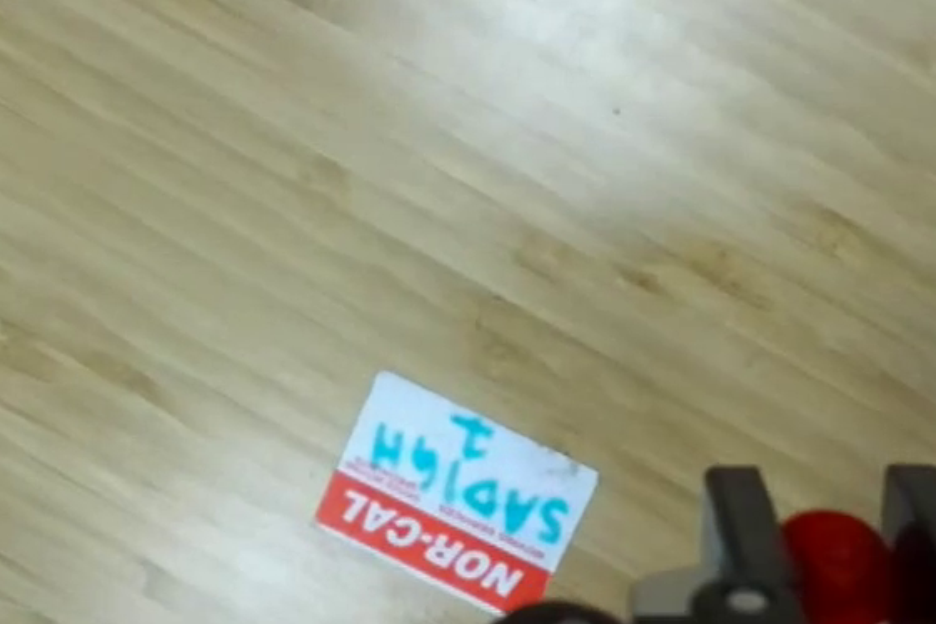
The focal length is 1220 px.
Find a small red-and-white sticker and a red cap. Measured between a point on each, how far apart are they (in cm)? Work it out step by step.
Small red-and-white sticker: at (459, 499), depth ~ 25.6 cm
Red cap: at (838, 549), depth ~ 16.4 cm
Difference across the image ~ 6.2 cm
Depth difference = 25.6 - 16.4 = 9.2 cm
Distance = sqrt(difference across the image**2 + depth difference**2) = sqrt(6.2**2 + 9.2**2) = 11.1 cm
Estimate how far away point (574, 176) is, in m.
0.242
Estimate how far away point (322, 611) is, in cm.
26.4
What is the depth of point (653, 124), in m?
0.239
